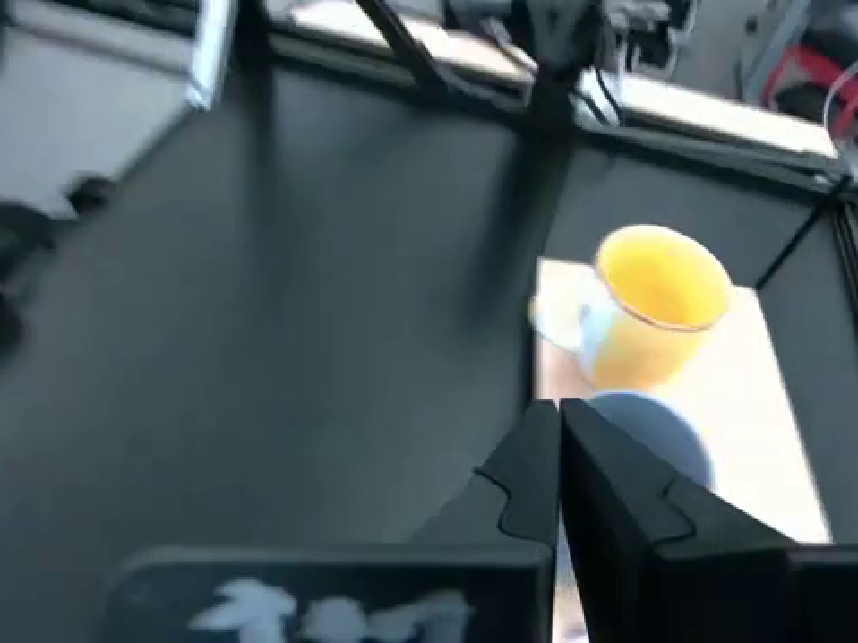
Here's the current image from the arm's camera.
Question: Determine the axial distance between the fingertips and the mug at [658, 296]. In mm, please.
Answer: 274

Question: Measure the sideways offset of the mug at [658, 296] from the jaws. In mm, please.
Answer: right by 96

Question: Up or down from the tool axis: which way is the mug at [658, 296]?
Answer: down

